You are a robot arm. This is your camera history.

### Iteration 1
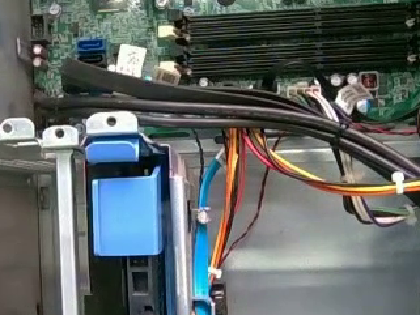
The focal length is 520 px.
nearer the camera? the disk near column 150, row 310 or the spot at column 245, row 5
the disk near column 150, row 310

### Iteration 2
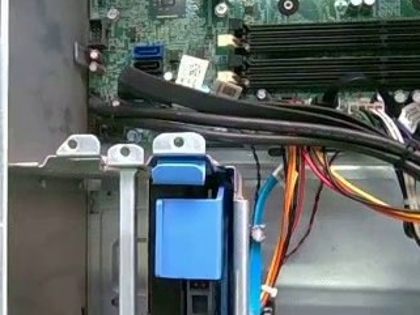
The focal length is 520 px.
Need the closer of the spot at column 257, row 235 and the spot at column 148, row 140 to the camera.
the spot at column 257, row 235
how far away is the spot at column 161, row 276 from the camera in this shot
16.7 cm
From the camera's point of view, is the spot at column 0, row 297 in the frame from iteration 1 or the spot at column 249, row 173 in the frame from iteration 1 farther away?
the spot at column 249, row 173 in the frame from iteration 1
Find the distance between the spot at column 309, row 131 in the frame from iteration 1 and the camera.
25.2 cm
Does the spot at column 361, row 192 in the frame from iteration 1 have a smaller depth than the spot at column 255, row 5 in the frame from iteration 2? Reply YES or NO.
YES
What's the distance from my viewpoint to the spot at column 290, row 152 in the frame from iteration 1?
32.6 cm
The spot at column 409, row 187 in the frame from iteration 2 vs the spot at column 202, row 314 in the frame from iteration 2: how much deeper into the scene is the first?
8.1 cm
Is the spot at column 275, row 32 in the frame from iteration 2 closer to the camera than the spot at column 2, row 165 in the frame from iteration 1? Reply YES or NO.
NO
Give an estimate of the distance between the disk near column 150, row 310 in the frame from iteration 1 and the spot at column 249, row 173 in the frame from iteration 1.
16.8 cm
